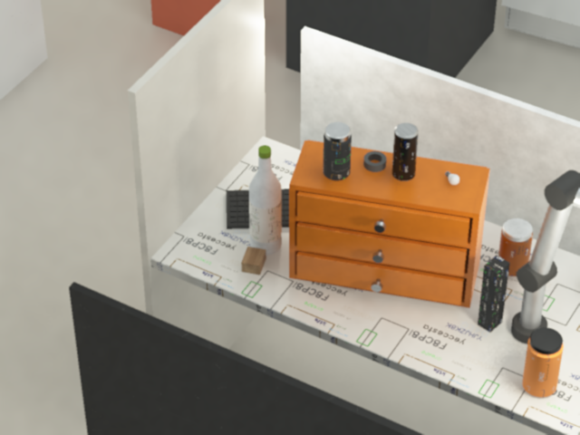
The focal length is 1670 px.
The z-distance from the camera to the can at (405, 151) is 3.69 m.
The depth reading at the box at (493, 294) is 3.74 m.
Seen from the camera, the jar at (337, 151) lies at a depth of 3.69 m.
